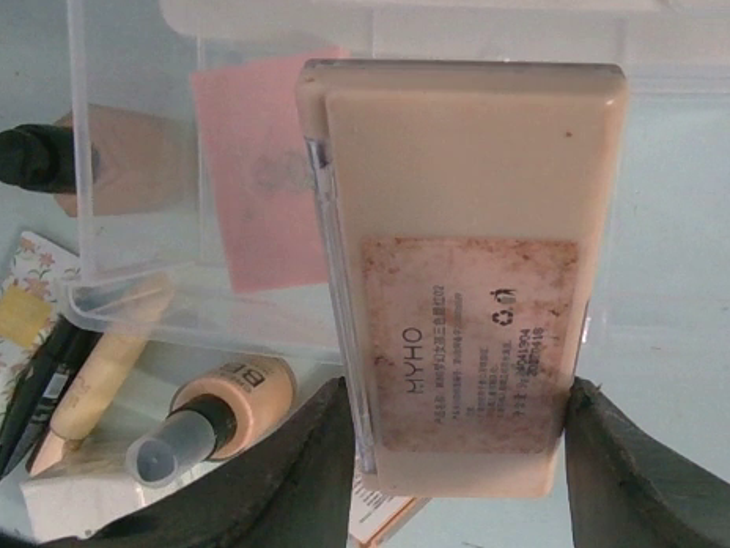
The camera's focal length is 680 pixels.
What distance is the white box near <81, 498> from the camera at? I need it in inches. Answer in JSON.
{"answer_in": 12.2}
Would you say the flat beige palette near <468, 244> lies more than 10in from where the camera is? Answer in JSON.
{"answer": false}
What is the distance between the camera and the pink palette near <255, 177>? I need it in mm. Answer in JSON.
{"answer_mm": 228}
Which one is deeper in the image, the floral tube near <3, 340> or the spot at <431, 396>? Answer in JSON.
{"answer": "floral tube near <3, 340>"}
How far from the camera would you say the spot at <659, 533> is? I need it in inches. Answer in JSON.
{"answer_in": 2.6}
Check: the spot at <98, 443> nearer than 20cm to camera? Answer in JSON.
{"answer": false}
